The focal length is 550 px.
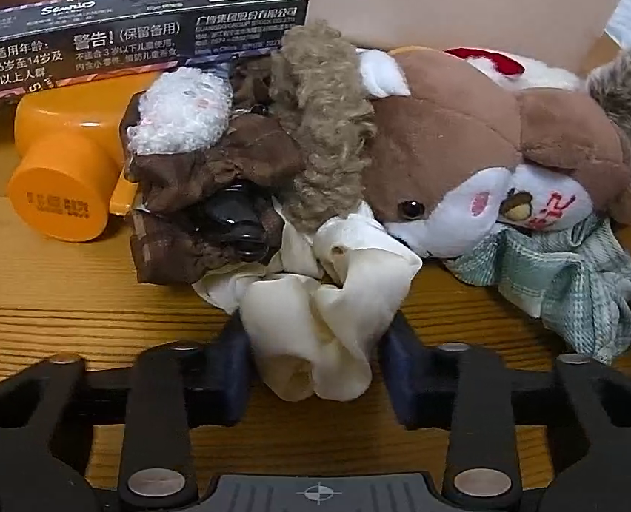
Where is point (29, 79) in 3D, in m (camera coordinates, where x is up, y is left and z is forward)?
(0.060, 0.101, 0.170)

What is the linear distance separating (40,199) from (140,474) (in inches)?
5.09

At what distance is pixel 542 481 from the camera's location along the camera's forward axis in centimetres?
15.1

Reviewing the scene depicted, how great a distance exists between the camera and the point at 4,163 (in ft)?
0.652

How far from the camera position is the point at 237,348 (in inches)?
4.55

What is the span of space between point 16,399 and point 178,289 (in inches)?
3.81

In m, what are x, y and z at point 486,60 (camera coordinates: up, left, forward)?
(0.080, -0.072, 0.213)

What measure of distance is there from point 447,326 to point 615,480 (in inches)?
5.18

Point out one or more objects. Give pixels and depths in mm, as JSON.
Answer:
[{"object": "plush squirrel", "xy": [492, 149], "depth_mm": 162}, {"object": "brown scrunchie", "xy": [176, 243], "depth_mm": 149}, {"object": "long black box", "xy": [92, 46], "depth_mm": 173}, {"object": "green checked cloth", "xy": [566, 289], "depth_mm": 168}, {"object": "orange bottle", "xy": [62, 179], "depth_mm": 160}, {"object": "cream scrunchie", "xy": [321, 320], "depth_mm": 133}]

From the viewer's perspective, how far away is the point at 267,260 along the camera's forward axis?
0.158 meters

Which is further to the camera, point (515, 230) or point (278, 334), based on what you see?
point (515, 230)

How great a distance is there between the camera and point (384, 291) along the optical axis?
0.439ft

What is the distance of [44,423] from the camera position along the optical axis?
0.074 m

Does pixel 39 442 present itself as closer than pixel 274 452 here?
Yes

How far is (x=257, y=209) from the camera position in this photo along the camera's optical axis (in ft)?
0.492

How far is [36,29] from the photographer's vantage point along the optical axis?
159 mm

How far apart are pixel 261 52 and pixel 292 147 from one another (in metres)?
0.078

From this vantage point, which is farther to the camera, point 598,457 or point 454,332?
point 454,332
